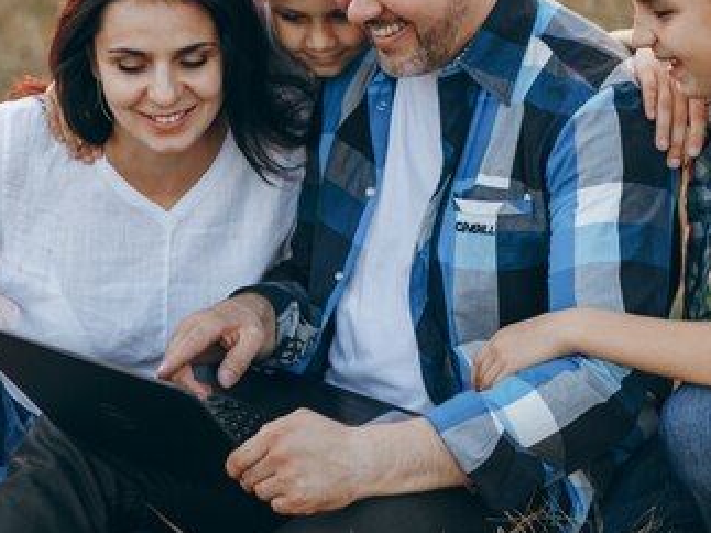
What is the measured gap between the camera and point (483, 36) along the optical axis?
2.81 m

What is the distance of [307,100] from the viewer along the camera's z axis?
3.04 meters

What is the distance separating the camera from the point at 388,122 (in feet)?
9.57

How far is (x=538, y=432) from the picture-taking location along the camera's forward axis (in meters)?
2.58

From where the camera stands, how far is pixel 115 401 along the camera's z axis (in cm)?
257

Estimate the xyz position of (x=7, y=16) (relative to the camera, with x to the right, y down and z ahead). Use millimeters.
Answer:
(-1179, -846, 5469)

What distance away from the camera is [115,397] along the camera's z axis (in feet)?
8.38

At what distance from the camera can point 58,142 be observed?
9.65 ft

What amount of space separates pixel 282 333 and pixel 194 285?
20 centimetres

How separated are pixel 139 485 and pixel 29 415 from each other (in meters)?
0.35

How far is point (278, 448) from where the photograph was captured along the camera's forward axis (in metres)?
2.54

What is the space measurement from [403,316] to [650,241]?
0.48 m

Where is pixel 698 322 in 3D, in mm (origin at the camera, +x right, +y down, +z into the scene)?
(536, 87, 2560)

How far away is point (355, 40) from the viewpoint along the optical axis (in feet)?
9.51

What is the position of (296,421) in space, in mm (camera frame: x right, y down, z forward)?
(-93, 243, 2564)

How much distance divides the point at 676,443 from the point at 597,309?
0.81 feet

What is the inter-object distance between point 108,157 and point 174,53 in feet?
0.89

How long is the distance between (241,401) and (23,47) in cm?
275
